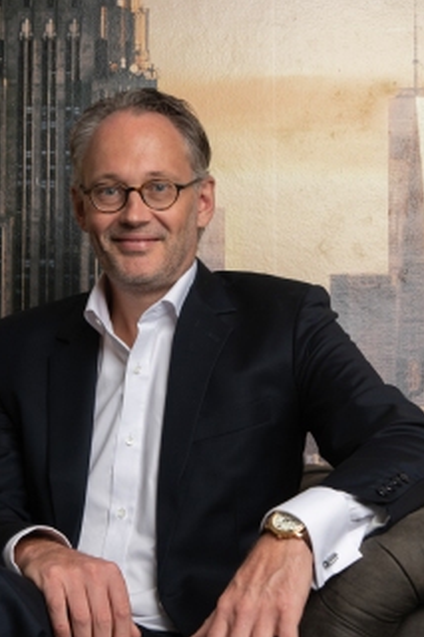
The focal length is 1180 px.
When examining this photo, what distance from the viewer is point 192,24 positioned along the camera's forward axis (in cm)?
292

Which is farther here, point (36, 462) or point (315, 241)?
point (315, 241)

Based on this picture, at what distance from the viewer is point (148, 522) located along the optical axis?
2060mm

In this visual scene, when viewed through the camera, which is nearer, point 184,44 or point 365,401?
point 365,401

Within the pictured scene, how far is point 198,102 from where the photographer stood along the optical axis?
2.92 m

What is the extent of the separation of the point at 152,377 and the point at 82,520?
0.28 meters

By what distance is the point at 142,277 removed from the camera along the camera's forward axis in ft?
7.14

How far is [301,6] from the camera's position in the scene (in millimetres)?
2904

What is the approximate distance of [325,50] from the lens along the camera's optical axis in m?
2.90

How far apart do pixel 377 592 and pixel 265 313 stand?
2.15 feet

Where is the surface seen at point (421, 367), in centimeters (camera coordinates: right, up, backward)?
(51, -12, -288)

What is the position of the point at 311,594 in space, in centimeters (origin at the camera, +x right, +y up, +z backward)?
(14, -40, -171)

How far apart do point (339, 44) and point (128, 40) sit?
527 millimetres

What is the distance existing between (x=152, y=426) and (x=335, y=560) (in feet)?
1.73

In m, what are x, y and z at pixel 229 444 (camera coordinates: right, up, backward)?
(0.03, -0.22, -2.05)

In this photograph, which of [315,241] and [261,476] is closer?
[261,476]

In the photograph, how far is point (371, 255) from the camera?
2.90 metres

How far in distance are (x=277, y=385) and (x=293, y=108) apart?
40.0 inches

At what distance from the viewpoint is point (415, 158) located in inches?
114

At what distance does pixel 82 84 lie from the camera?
9.81 ft

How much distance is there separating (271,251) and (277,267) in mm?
42
